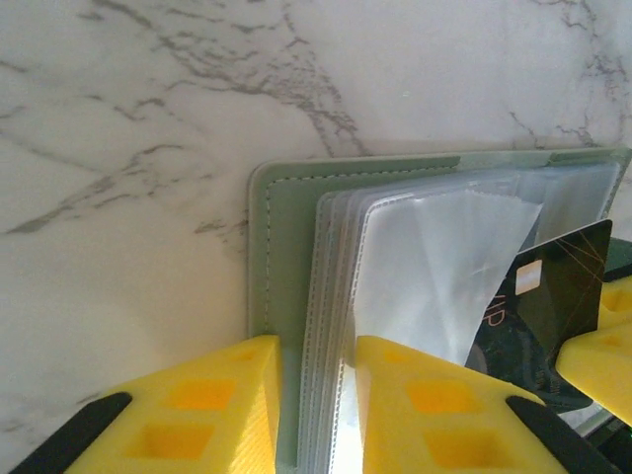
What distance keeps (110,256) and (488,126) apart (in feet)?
0.33

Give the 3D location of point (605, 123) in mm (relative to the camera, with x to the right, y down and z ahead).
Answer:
(109, -42, 143)

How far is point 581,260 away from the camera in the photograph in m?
0.12

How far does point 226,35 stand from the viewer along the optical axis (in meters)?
0.06

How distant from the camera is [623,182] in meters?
0.17

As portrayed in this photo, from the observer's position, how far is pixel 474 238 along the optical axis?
0.11m

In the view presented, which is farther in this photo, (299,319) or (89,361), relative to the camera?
(299,319)

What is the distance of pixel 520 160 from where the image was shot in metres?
0.12

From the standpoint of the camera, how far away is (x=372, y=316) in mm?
95

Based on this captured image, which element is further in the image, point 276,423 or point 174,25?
point 276,423

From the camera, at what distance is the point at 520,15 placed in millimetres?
97

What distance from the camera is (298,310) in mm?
94

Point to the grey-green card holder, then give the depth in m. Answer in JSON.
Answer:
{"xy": [282, 212], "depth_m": 0.083}

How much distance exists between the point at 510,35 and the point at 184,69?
0.274 feet

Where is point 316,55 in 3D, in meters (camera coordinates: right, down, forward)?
(0.000, -0.034, 0.073)

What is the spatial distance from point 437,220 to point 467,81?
3.6cm

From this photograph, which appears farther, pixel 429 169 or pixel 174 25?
pixel 429 169

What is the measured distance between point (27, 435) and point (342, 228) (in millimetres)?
72
